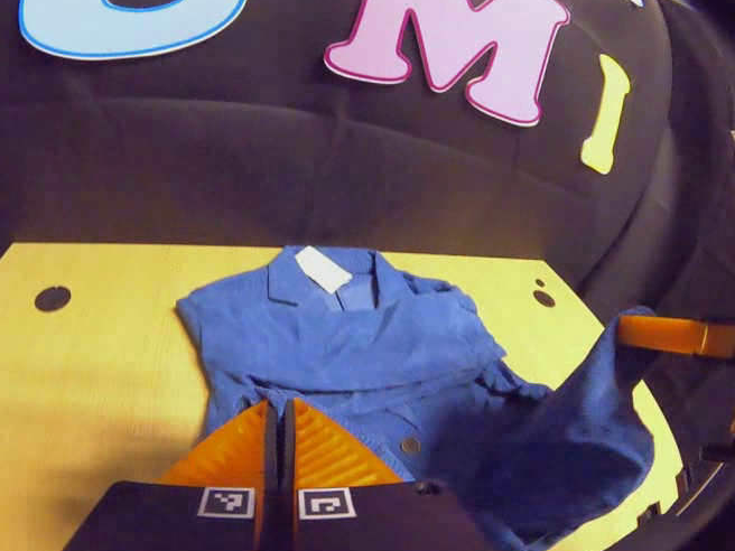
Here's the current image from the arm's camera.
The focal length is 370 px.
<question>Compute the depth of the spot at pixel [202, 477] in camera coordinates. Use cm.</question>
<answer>Roughly 8.2 cm</answer>
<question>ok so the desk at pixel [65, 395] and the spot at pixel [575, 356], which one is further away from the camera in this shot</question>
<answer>The spot at pixel [575, 356]</answer>
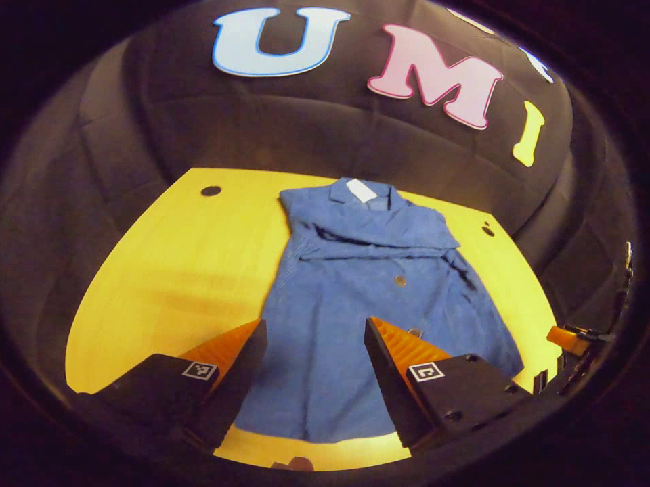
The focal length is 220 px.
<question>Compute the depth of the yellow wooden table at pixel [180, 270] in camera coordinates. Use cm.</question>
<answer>Roughly 31.3 cm</answer>
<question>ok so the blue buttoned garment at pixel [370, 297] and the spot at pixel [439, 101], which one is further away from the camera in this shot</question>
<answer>The spot at pixel [439, 101]</answer>
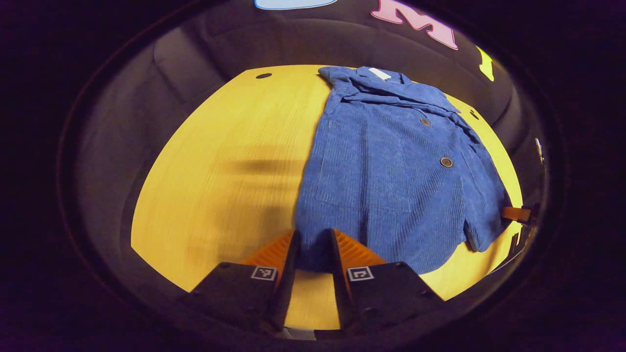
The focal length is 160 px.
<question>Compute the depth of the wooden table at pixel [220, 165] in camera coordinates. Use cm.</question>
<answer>Roughly 21.2 cm</answer>
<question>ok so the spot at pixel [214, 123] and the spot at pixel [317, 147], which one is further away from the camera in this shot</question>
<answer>The spot at pixel [214, 123]</answer>
